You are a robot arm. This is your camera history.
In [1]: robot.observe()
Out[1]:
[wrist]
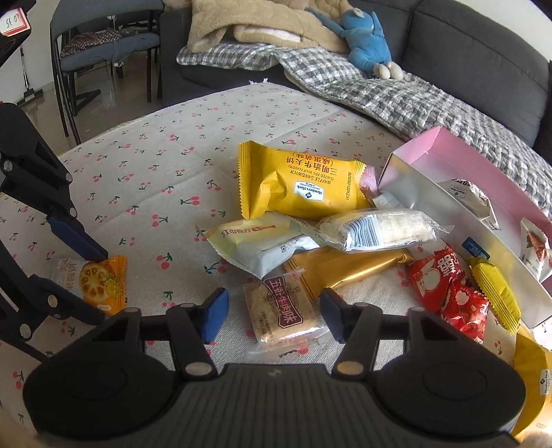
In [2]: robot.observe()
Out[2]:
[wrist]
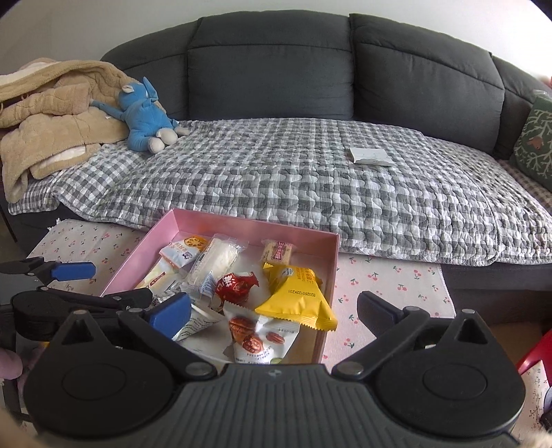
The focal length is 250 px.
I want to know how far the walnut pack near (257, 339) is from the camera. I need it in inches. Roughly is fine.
8 inches
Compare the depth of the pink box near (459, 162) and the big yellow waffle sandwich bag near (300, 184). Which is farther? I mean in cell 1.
the pink box
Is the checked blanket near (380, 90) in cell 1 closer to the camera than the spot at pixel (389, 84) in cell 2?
yes
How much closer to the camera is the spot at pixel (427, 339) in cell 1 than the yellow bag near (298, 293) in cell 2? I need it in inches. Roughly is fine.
6 inches
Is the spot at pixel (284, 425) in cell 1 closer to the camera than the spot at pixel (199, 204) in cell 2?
yes
